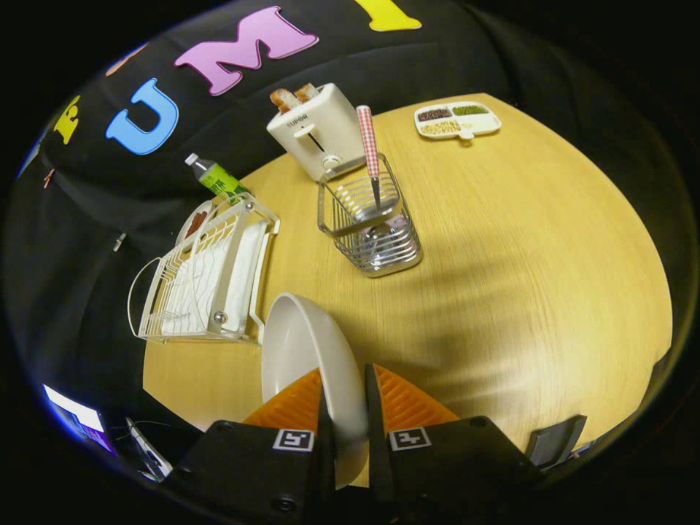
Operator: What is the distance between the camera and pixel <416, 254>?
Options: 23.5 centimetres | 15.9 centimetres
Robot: 23.5 centimetres
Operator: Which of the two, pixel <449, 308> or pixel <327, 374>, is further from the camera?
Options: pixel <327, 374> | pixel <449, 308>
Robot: pixel <449, 308>
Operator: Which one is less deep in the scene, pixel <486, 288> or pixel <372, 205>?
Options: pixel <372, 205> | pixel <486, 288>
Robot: pixel <486, 288>
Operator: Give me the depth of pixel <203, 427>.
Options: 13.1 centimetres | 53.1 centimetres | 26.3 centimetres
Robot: 26.3 centimetres
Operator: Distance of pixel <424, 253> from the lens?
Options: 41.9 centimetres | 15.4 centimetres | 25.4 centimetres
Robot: 25.4 centimetres
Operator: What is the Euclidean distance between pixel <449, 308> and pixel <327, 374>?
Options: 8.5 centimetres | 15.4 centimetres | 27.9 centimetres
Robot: 15.4 centimetres
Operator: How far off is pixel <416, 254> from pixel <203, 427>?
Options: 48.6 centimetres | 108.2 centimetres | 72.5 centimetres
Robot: 48.6 centimetres
